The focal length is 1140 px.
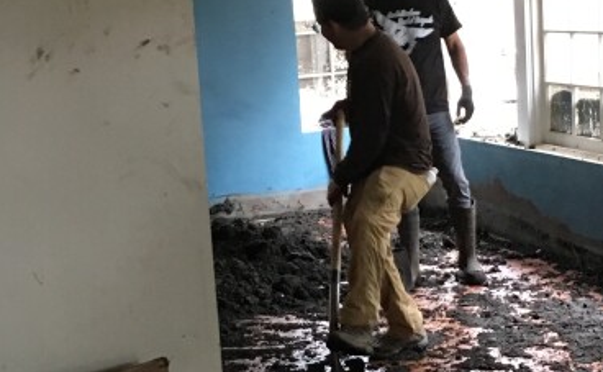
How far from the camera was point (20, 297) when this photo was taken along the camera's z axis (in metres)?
2.92

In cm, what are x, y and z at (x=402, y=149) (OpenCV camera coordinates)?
(40, -14, 454)

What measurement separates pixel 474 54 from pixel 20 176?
477 cm

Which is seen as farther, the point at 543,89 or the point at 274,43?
the point at 274,43

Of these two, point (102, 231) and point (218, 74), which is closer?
point (102, 231)

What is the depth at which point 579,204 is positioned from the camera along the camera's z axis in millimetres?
5822

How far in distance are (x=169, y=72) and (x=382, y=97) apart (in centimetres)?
158

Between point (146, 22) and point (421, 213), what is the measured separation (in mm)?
4455

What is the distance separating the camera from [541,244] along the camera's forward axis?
618cm

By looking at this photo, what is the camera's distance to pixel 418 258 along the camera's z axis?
584cm

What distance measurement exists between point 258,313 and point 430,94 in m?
1.38

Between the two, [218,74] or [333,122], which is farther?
[218,74]

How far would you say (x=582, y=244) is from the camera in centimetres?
583

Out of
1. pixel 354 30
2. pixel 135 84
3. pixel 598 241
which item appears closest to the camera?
pixel 135 84

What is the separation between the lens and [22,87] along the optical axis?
9.34 feet

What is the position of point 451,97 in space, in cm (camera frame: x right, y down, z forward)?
(96, -56, 727)

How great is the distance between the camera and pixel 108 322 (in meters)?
3.03

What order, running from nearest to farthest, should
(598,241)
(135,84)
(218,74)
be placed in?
(135,84) → (598,241) → (218,74)

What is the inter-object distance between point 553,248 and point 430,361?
1804 mm

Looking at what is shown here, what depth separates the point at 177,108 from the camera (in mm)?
3013

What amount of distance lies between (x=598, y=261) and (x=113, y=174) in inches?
133

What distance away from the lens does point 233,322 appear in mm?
5245

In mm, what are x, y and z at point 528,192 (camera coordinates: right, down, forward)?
(1260, 36, 6282)
